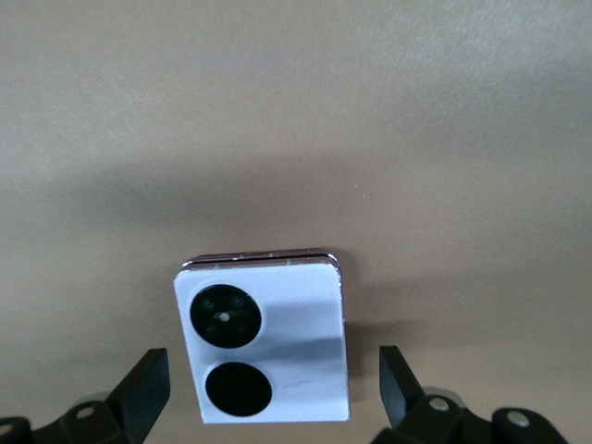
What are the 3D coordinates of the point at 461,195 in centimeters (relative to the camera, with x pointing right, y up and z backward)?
(6.8, 1.2, -14.9)

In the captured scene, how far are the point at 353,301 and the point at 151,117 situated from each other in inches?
4.74

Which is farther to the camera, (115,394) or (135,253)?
(135,253)

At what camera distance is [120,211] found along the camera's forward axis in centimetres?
16.2

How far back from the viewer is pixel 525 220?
150mm

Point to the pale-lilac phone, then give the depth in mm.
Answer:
[264, 347], 156 mm

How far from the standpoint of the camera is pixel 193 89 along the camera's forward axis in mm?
145

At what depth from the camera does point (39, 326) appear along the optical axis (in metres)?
0.183

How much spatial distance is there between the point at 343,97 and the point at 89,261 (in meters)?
0.140

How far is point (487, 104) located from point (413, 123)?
29 mm

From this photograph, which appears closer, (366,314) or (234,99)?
(234,99)

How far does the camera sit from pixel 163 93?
147mm

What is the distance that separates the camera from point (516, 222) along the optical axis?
0.493 ft

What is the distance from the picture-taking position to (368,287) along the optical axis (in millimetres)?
164

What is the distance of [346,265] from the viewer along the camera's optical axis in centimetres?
16.2

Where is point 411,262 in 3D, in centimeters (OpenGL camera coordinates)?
(5.0, -1.7, -15.9)

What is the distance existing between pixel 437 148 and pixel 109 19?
14.0 centimetres
